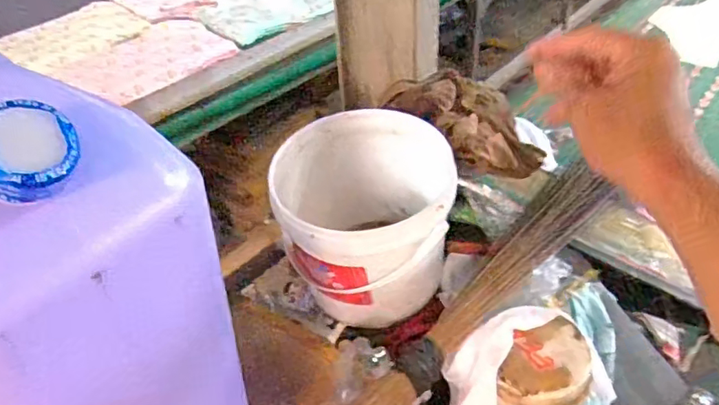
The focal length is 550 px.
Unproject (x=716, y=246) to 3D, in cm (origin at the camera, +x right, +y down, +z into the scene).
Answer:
(20.4, 2.5, 31.1)

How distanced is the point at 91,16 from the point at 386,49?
3.145ft

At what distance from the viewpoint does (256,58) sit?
4.078ft

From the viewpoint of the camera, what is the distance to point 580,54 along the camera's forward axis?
0.387 meters

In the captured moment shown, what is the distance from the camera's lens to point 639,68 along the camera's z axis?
356mm

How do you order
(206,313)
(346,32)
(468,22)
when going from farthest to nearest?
(468,22) → (346,32) → (206,313)

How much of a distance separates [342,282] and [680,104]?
0.362 meters

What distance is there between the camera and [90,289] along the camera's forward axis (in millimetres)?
255

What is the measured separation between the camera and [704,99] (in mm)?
1056

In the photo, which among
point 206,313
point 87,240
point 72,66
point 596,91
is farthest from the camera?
point 72,66

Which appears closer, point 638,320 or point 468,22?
point 638,320

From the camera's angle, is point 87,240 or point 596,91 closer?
point 87,240

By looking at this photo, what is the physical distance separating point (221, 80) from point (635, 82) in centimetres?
96.0

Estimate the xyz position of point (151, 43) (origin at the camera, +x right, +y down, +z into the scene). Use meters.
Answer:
(-0.475, -0.363, 1.263)

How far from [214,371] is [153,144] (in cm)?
15.6

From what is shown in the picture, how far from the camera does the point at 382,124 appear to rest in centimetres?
66.4

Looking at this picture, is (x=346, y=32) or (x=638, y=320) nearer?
(x=638, y=320)

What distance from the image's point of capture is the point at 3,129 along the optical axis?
21.7 cm

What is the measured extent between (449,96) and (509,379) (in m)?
0.457

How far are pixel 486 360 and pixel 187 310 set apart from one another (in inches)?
10.41

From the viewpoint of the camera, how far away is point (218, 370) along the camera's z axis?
0.364 m

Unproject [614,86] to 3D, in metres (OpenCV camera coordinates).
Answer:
(0.171, -0.078, 0.366)

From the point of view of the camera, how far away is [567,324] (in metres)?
0.469
